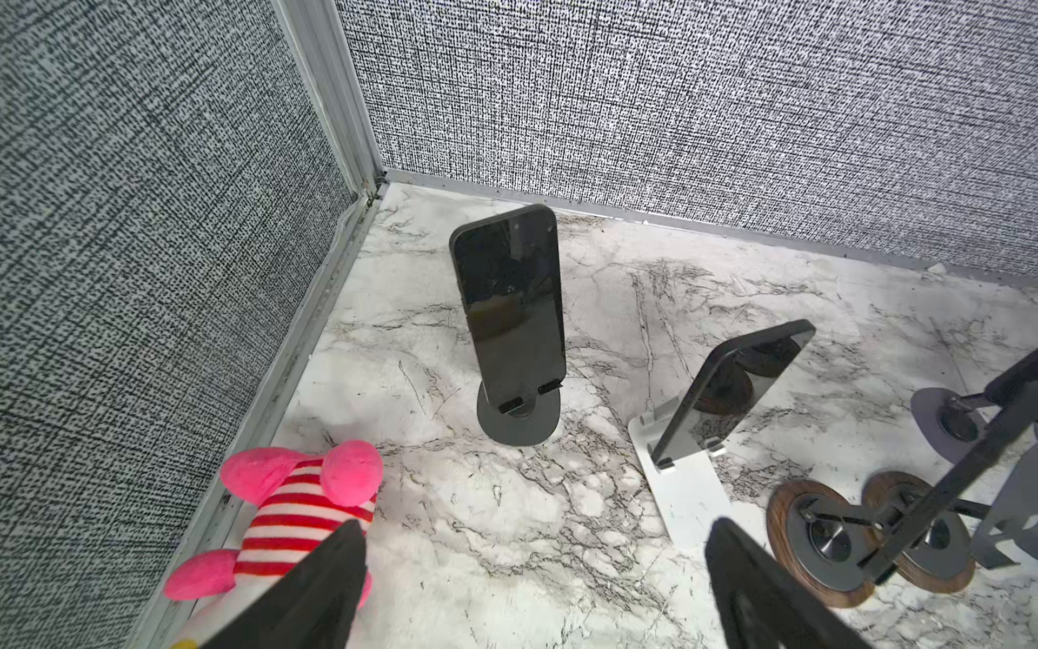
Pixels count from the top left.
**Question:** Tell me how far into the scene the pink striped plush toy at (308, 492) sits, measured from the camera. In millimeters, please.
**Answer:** roughly 250mm

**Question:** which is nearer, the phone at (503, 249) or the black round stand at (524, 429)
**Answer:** the phone

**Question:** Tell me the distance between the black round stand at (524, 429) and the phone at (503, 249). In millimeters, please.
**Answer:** roughly 182mm

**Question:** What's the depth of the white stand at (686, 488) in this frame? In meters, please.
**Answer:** roughly 0.331m

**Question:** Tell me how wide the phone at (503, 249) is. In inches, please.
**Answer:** roughly 2.8in

